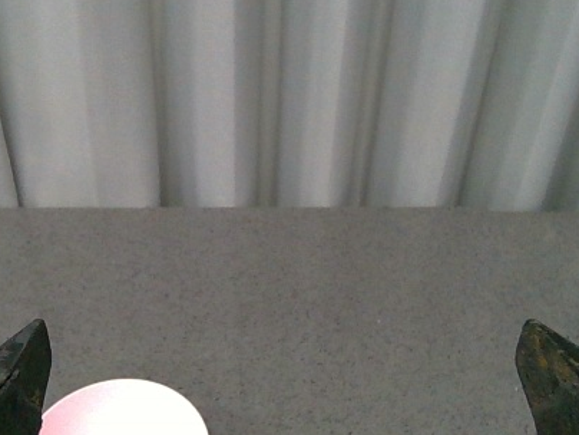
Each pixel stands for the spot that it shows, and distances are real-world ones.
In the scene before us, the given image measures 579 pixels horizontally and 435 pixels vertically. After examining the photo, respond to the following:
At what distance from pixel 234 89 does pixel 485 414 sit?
397mm

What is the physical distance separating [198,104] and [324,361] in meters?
0.321

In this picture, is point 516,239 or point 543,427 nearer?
point 543,427

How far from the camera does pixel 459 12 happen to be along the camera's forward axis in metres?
0.618

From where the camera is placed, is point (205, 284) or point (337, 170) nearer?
point (205, 284)

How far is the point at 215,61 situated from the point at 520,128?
0.377 meters

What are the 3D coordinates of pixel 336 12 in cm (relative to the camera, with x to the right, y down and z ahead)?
(4.8, -21.7, 60.6)

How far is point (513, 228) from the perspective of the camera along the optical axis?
27.69 inches

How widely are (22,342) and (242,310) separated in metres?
0.460

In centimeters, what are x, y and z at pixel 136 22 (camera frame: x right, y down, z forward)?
(-15.9, -20.3, 57.7)

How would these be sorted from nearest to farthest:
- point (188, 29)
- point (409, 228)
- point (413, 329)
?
point (413, 329)
point (188, 29)
point (409, 228)

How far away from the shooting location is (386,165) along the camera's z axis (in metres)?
0.744

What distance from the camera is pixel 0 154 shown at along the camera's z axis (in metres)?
0.629

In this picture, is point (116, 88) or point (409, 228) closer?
point (116, 88)

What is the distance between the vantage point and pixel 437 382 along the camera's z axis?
1.587 feet

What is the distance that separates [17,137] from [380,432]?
500mm

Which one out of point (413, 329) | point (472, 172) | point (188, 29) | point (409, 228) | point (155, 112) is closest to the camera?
point (413, 329)

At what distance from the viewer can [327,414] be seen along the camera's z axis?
44.7cm

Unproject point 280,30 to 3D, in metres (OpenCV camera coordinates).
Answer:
(-0.011, -0.208, 0.635)

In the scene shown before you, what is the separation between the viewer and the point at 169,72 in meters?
0.629

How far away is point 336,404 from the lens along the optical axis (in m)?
0.455

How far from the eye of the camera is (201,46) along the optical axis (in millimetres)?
604

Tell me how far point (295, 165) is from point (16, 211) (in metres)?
0.345
